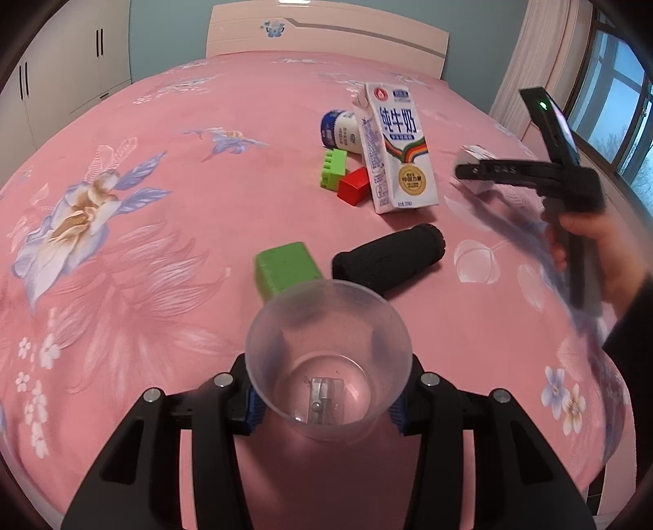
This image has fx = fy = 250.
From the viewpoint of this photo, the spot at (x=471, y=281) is 172 mm away.
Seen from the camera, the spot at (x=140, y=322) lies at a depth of 114 mm.
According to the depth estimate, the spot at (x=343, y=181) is 208 mm from the camera.
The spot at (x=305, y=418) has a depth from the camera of 95 mm.
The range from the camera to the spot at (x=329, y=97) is 437 mm.
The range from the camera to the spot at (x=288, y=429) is 99 mm.
